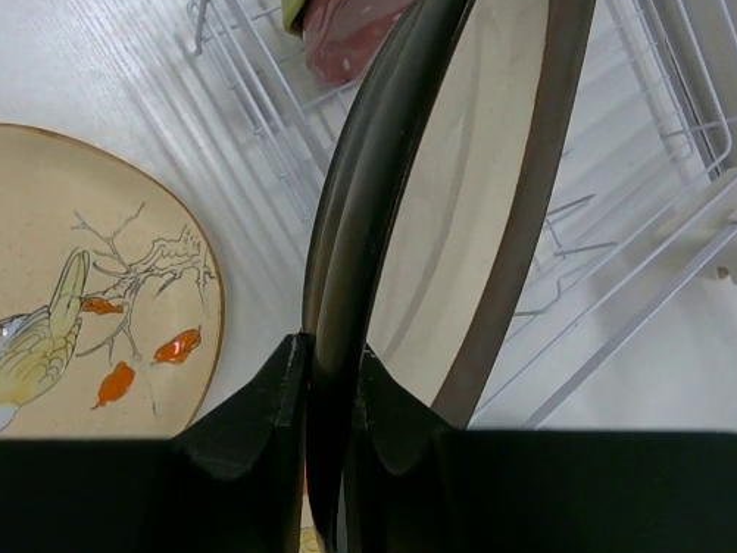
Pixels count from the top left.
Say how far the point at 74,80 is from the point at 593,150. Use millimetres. That's roughly 405 millimetres.
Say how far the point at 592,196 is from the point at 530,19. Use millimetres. That's roughly 339 millimetres.
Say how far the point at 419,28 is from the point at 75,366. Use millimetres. That's roughly 272 millimetres.
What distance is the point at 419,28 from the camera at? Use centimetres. The point at 419,28 sits about 11 centimetres away.
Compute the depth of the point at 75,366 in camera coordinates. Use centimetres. 30 centimetres, roughly.
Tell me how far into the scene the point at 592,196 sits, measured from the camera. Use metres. The point at 592,196 sits about 0.50 metres away.
